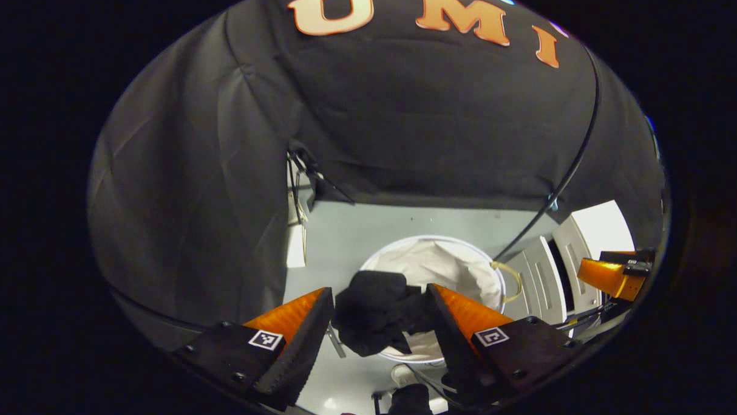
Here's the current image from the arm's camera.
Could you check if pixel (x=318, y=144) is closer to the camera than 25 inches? No.
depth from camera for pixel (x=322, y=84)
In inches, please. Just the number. 25.1
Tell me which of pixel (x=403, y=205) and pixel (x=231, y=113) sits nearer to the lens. pixel (x=231, y=113)
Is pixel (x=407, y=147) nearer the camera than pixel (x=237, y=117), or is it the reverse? pixel (x=237, y=117)
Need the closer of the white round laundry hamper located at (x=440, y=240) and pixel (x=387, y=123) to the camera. white round laundry hamper located at (x=440, y=240)
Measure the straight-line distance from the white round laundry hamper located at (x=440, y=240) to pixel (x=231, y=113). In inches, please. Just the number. 35.5
